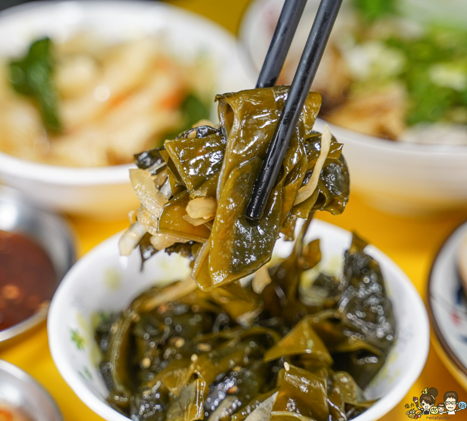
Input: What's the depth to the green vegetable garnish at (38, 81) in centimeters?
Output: 33.2 cm
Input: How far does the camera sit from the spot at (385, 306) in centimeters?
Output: 23.8 cm
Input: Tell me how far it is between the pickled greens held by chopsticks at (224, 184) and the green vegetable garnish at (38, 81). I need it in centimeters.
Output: 16.8 cm
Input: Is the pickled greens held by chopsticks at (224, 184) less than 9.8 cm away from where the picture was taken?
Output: no
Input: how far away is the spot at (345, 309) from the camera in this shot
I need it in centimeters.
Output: 23.8 cm
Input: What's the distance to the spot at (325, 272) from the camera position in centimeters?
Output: 26.8 cm
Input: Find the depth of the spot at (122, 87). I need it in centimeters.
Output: 34.4 cm
